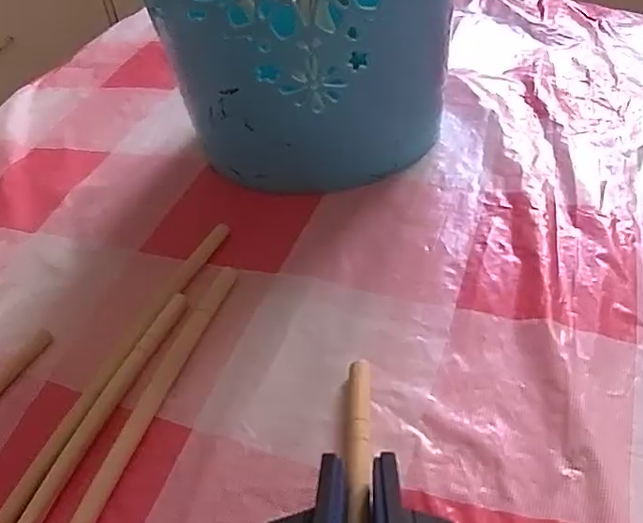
I'd like to know which is nearer the camera: pixel x=150, y=466 or pixel x=176, y=220. -> Pixel x=150, y=466.
I'd like to know which is nearer the camera: pixel x=98, y=18 or pixel x=232, y=131. -> Pixel x=232, y=131.
I'd like to know which is nearer the camera: pixel x=441, y=484 or pixel x=364, y=25. -> Pixel x=441, y=484.
distance from pixel x=232, y=131 to pixel x=217, y=175? Measure in centimetres. A rough figure will do. -> 3cm.
what depth is pixel x=217, y=175 at
Measure in centimetres. A rough figure will do. -> 23cm.
